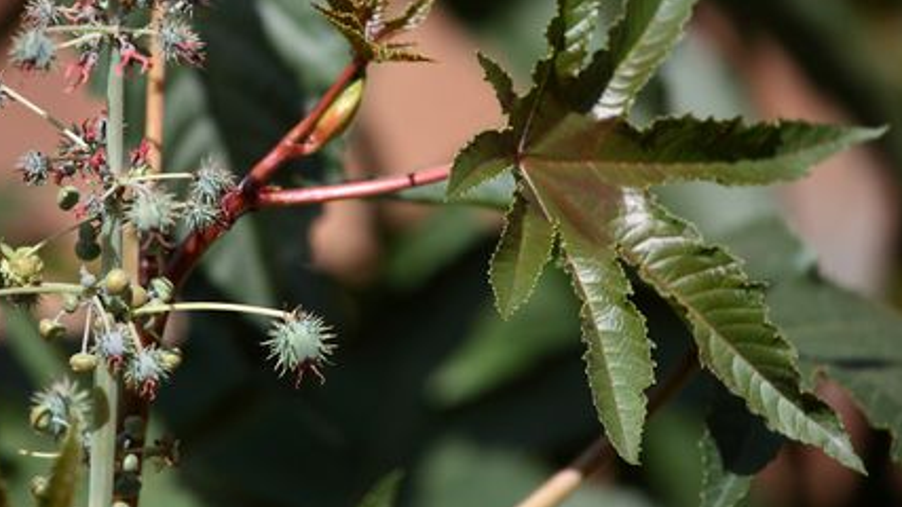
(1) Estimate the reddish leaf stalk at (351, 189)'s real width, not how big it looks in the image. Answer in a sentence.
Solution: Measured across, the reddish leaf stalk at (351, 189) comes to 0.3 centimetres.
(2) Can I get the width of the spiky seed pod at (301, 345)? Answer in a sentence.
Solution: The spiky seed pod at (301, 345) is approximately 1.3 centimetres in width.
(3) How much length does the red stem at (256, 180) have? Answer in a sentence.
Solution: The longest visible dimension of the red stem at (256, 180) is 6.0 centimetres.
(4) how wide would u say the red stem at (256, 180) is
Answer in a sentence.
Solution: The real width of the red stem at (256, 180) is roughly 0.4 centimetres.
